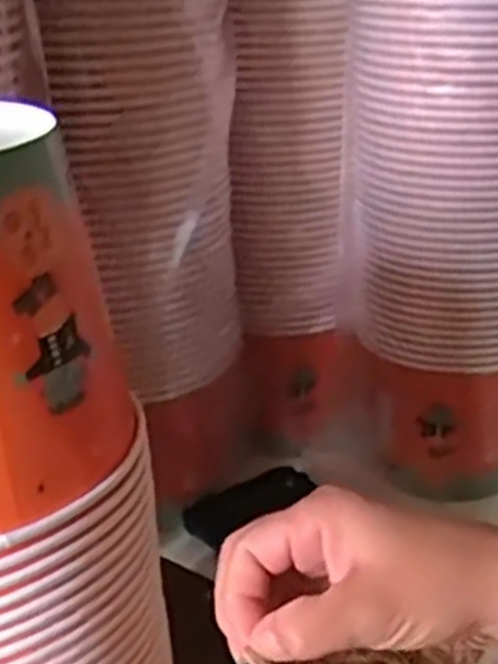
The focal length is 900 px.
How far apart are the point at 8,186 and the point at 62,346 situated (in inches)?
2.47

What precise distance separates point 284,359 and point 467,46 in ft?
1.000

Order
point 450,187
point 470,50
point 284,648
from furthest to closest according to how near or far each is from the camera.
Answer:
point 450,187 → point 470,50 → point 284,648

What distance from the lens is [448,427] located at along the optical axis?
0.742 metres

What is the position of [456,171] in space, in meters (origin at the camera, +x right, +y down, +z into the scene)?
(0.153, -0.118, 0.665)

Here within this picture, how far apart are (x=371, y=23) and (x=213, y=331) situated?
0.828ft

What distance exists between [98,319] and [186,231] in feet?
0.858

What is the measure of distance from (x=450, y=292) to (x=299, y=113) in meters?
0.183

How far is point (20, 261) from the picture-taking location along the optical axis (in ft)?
1.055

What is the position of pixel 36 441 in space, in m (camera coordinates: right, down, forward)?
(-0.078, 0.041, 0.340)

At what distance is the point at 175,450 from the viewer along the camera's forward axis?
0.725 metres

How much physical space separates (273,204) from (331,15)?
149 mm

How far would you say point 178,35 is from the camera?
581 mm

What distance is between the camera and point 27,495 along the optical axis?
340mm

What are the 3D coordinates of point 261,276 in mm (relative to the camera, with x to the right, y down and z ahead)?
(11, -46, 764)

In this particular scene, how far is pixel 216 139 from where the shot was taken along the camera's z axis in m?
0.641

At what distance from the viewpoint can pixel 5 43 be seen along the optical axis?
499 millimetres

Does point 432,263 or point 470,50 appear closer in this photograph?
point 470,50

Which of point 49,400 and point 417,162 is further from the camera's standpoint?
point 417,162

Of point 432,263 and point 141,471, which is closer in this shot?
point 141,471

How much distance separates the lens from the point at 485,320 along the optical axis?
71.9 cm

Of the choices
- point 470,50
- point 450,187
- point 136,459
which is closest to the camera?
point 136,459

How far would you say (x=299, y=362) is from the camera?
799mm
